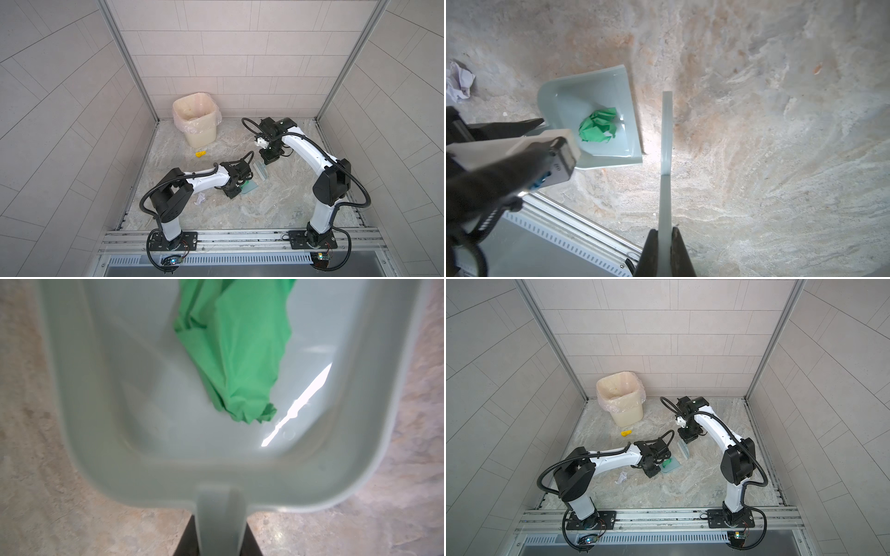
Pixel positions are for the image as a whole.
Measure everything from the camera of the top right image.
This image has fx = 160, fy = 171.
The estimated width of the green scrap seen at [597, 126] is 4.9 centimeters.
